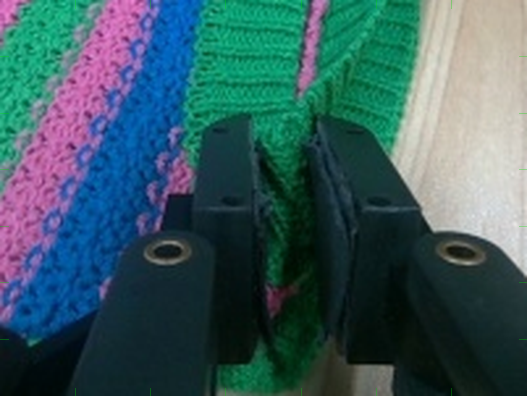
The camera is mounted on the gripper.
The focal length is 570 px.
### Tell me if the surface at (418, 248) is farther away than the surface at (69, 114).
No

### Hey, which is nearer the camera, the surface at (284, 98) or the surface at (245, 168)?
The surface at (245, 168)

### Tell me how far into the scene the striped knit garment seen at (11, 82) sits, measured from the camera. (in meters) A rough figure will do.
0.10 m

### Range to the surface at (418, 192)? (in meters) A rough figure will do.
0.11 m

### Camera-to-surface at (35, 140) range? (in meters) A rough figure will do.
0.10 m

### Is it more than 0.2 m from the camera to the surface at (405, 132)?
No

